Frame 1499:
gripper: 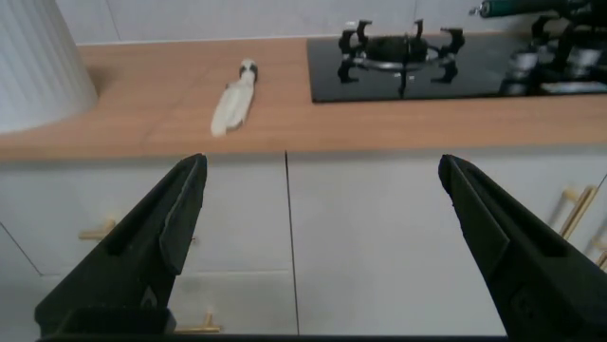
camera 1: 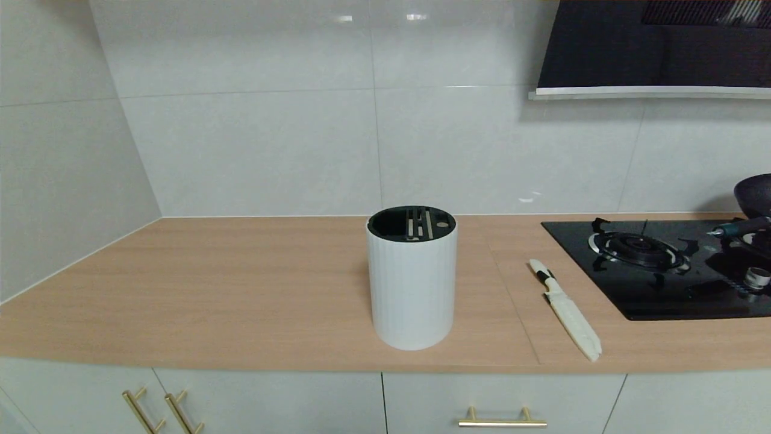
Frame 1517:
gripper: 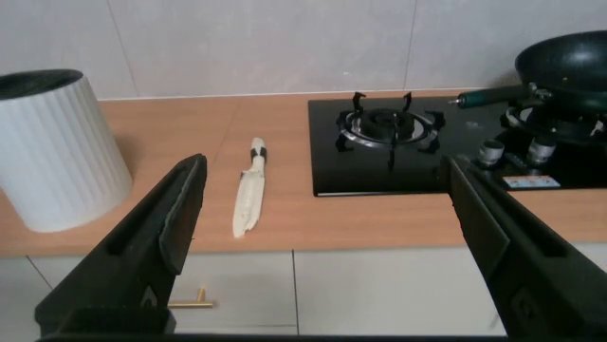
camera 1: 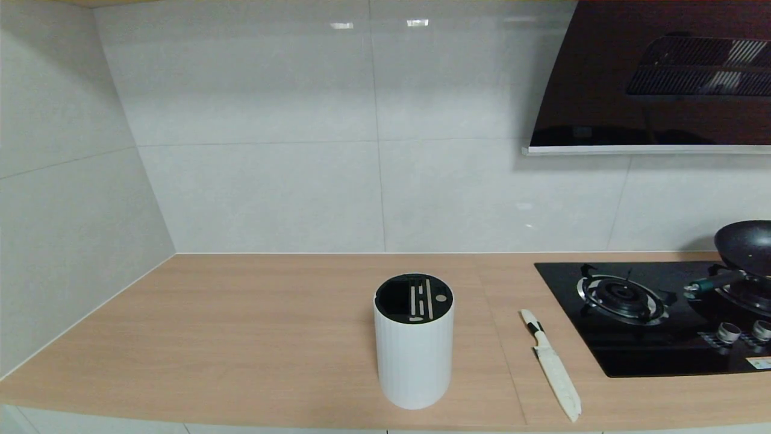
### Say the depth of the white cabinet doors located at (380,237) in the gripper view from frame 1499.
The depth is 469 millimetres.

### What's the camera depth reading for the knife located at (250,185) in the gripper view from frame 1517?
Maybe 503 millimetres.

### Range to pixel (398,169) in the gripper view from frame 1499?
About 389 millimetres from the camera.

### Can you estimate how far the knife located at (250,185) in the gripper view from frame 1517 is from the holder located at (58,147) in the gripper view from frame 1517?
~262 millimetres

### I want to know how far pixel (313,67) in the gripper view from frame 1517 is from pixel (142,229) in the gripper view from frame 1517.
Best guess: 866 millimetres.

